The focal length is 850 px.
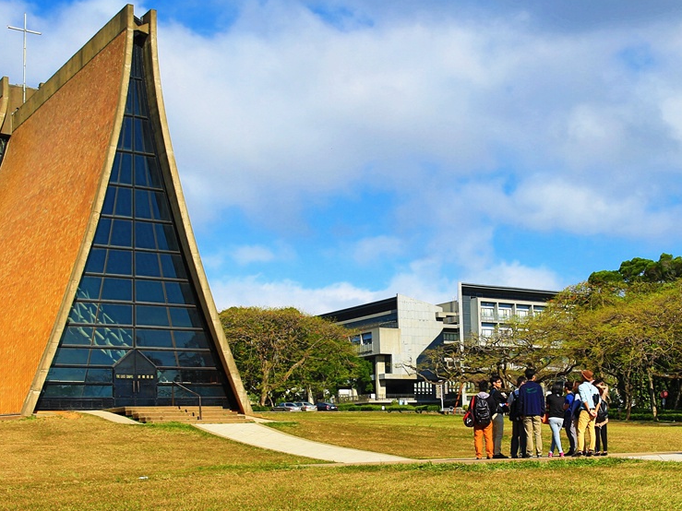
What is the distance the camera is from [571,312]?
52.7 metres

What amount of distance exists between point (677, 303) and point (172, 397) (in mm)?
25543

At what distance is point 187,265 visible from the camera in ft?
92.1

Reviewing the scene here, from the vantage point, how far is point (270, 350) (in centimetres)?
5801

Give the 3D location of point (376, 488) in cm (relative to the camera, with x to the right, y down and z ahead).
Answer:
(43, 288, 1053)

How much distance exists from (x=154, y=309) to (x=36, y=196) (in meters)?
6.57

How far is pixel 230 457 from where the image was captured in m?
16.7

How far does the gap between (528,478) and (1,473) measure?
27.6 ft

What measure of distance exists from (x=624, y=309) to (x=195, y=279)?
977 inches

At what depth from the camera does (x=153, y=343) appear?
87.8 feet

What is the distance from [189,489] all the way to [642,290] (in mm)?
49023

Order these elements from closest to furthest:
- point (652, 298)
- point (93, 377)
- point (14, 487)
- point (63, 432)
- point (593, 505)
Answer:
point (593, 505)
point (14, 487)
point (63, 432)
point (93, 377)
point (652, 298)

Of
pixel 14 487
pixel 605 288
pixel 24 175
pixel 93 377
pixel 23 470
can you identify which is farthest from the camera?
pixel 605 288

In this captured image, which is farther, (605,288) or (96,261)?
(605,288)

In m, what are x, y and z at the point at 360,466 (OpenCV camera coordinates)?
(0.31, 3.42, 13.79)

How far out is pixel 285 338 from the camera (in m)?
58.4

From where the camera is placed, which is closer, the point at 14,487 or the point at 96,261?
the point at 14,487

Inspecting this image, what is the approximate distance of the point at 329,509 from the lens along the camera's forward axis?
8889 mm

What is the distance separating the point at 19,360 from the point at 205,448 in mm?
9776

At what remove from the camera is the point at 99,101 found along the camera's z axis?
93.8 ft

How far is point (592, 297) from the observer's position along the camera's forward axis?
54292mm

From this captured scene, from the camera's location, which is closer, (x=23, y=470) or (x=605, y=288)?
(x=23, y=470)

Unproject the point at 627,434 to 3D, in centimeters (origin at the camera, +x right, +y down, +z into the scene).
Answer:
(839, 528, 2534)
